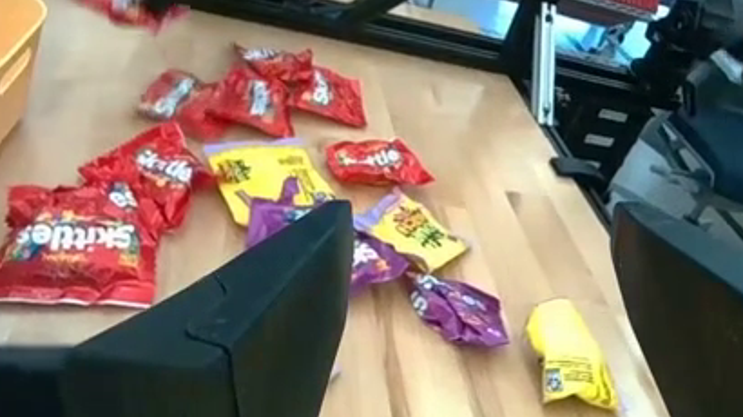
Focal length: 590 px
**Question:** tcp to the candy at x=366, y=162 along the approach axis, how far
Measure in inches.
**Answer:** ~13.4 in

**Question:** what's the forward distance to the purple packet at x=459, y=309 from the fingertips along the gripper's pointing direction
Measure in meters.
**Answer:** ~0.212 m

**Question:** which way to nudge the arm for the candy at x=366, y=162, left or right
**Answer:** Left

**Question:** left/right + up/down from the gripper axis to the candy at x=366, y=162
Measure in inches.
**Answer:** 2.8 in left, then 5.4 in down

